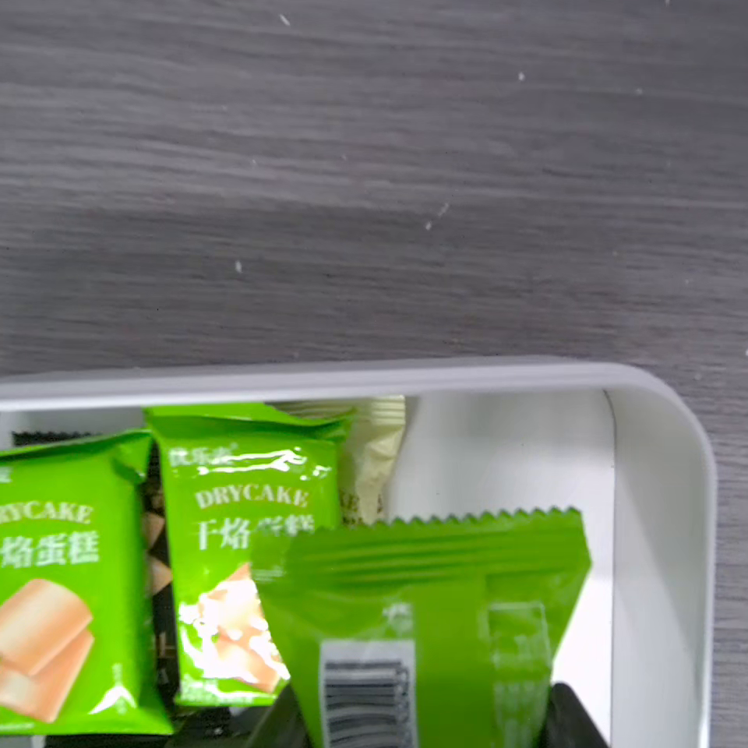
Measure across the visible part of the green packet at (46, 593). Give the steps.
True size ≈ 6.3 cm
Opposite edges: (34, 446), (58, 734)
Apparent size = √((58 - 34)² + (734 - 446)²) = 289 px
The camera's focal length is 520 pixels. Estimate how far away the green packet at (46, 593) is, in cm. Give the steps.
Depth = focal length · true size / apparent size = 520 · 6.3 / 289 = 11.3 cm
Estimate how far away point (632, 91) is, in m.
0.144
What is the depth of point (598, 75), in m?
0.144
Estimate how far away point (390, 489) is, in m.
0.157
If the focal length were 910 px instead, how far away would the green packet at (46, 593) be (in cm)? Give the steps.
Depth = focal length · true size / apparent size = 910 · 6.3 / 289 = 19.8 cm
